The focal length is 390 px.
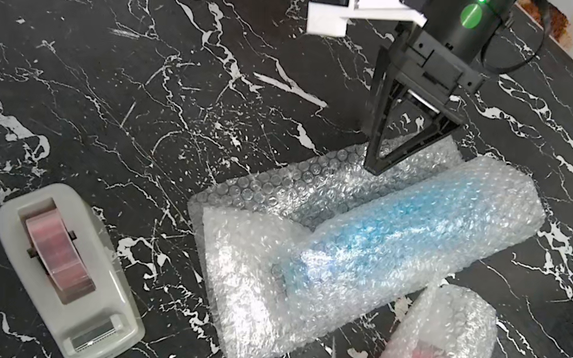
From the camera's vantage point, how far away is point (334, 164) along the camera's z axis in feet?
1.297

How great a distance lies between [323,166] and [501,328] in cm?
22.9

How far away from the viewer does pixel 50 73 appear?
383 millimetres

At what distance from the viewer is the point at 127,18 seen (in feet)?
1.395

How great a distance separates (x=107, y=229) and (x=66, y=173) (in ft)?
0.190

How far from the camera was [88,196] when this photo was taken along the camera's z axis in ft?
1.117

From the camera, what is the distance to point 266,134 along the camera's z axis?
0.397 meters

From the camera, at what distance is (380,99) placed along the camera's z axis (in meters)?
0.286

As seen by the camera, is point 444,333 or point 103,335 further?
point 444,333

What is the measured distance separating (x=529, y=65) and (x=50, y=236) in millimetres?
561

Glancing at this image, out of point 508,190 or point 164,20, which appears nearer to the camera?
point 508,190

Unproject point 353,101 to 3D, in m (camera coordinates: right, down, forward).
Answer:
(0.073, -0.075, 0.436)

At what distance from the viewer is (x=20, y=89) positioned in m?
0.371

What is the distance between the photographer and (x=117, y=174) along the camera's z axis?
353 mm

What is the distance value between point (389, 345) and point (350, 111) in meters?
0.232

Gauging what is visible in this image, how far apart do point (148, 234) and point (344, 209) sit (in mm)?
177

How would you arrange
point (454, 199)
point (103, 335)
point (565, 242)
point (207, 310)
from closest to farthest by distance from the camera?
1. point (103, 335)
2. point (207, 310)
3. point (454, 199)
4. point (565, 242)

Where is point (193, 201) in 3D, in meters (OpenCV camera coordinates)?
(-0.080, 0.021, 0.354)

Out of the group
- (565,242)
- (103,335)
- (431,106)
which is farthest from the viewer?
(565,242)

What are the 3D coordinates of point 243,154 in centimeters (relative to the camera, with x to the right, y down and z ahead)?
(-3.9, -1.9, 38.3)

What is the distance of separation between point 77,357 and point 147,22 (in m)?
0.303

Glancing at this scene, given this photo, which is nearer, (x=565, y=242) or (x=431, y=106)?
(x=431, y=106)

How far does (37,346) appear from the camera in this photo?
0.936 feet
